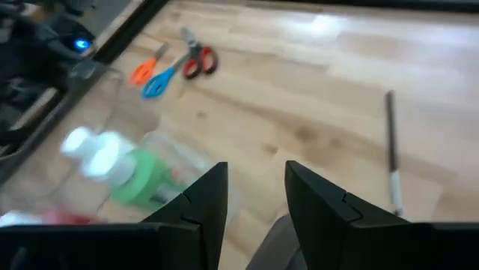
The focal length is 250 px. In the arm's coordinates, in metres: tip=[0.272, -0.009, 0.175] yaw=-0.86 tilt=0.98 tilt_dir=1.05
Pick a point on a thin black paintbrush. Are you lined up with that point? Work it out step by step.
Thin black paintbrush: pixel (394, 183)
Where the gripper would land, going straight down: (327, 235)
Error right in the picture ≈ 0.076 m
Error up in the picture ≈ 0.047 m
Picture right, in the arm's axes = (cos(yaw), sin(yaw)) = (cos(-0.86), sin(-0.86)) = (0.652, -0.758)
Picture up, in the arm's axes = (-sin(yaw), cos(yaw)) = (0.758, 0.652)
Move = error right · picture right + error up · picture up = 0.076 · (0.652, -0.758) + 0.047 · (0.758, 0.652) = (0.085, -0.027) m
Goal = tip + move = (0.272, -0.009) + (0.085, -0.027) = (0.357, -0.036) m
Length of the move = √(0.085² + (-0.027)²) = 0.089 m
Lined up (within 0.02 m)? 0.089 ≥ 0.02, so no
